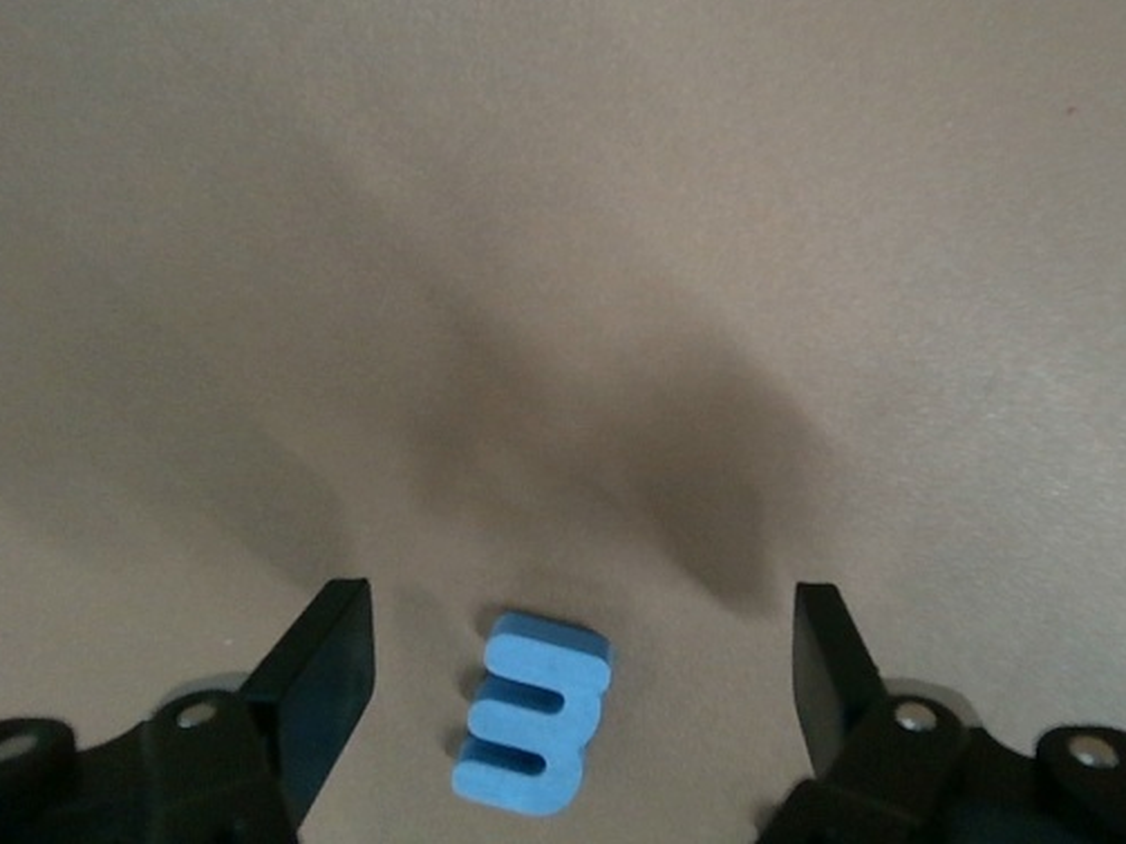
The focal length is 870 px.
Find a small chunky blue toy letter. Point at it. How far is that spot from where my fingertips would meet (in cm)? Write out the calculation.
Where the fingertips would meet: at (581, 644), depth ≈ 16.4 cm
Small chunky blue toy letter: at (542, 692), depth ≈ 16.9 cm
Ahead = object depth - fingertip depth = 16.9 - 16.4 = 0.5 cm
Right of the fingertips ≈ -0.8 cm
Down from the fingertips ≈ 1.1 cm
Distance = √(ahead² + right² + down²) = √(0.5² + (-0.8)² + 1.1²) = 1.4 cm
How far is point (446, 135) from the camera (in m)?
0.151
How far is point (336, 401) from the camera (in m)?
0.160
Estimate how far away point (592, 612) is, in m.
0.166
